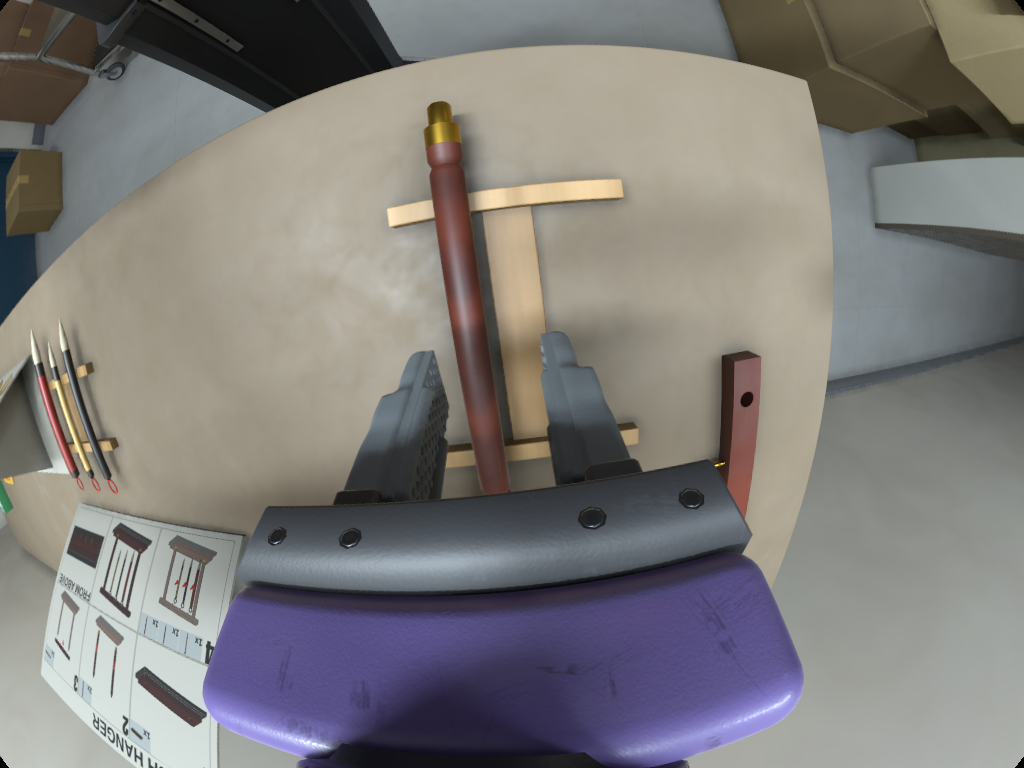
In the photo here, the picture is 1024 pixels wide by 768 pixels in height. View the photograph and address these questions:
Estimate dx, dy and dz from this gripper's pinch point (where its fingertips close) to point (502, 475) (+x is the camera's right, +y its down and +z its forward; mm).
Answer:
(2, 62, 82)

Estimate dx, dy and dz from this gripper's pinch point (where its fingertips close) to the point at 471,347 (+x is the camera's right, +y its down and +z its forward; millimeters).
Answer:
(-14, -15, 54)

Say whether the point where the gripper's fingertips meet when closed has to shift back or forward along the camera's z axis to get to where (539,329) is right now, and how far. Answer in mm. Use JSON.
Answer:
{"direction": "forward", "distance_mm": 79}

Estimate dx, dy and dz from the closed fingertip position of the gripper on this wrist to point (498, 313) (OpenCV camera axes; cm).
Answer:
(0.0, -3.8, 7.6)

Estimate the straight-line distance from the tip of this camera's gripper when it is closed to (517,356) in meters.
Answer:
0.086

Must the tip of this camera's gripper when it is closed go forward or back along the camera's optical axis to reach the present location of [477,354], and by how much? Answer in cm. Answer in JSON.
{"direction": "forward", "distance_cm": 5.6}

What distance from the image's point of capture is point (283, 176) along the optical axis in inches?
7.87

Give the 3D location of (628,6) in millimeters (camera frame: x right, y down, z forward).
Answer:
(349, -1132, 703)

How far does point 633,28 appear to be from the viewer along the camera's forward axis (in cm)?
73.2

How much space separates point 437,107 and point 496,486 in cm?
22.8

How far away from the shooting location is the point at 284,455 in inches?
10.40

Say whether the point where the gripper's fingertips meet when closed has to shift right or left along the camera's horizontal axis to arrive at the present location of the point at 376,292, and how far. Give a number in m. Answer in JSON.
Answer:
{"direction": "left", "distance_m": 0.078}

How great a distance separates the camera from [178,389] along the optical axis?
24.6 cm

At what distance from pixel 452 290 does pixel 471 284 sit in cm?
1.1

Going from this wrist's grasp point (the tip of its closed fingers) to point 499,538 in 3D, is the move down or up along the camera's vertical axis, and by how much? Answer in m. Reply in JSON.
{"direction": "down", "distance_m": 0.030}

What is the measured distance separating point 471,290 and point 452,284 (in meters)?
0.011

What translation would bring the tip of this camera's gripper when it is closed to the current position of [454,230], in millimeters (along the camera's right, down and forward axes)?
(-22, -75, 34)

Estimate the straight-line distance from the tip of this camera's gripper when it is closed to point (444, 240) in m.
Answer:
0.085

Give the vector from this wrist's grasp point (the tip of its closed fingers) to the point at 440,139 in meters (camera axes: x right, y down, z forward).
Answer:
(-0.030, -0.124, 0.018)

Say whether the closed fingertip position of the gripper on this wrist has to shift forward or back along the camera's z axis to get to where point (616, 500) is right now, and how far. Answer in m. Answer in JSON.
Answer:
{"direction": "back", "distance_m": 0.092}
